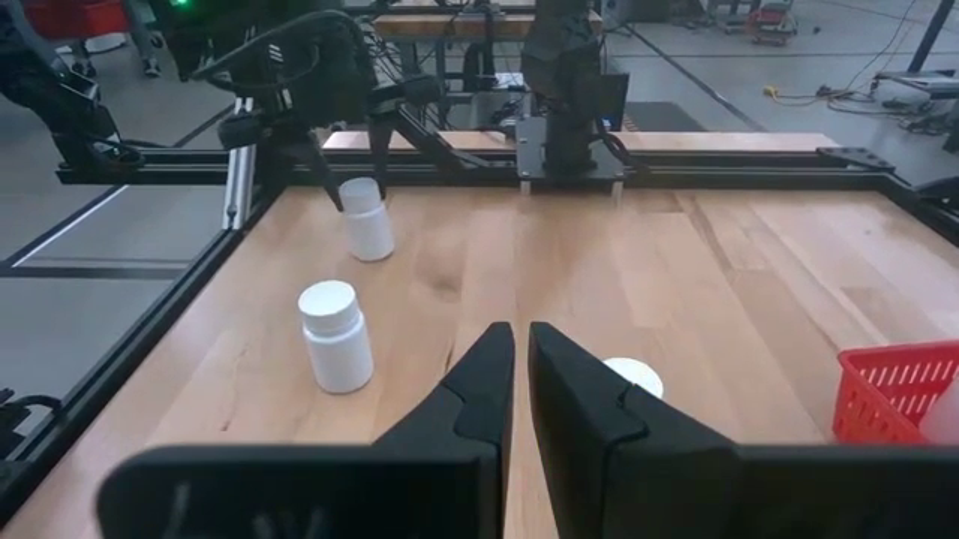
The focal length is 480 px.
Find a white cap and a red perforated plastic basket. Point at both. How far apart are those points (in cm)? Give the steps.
White cap: at (327, 304), depth ~ 30.2 cm
Red perforated plastic basket: at (896, 376), depth ~ 28.4 cm
Offset across the image ~ 34.6 cm
Depth offset = 30.2 - 28.4 = 1.8 cm
Distance = sqrt(offset across the image**2 + depth offset**2) = sqrt(34.6**2 + 1.8**2) = 34.6 cm
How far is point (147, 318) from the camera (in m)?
0.397
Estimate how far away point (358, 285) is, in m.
0.437
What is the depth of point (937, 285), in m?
0.423
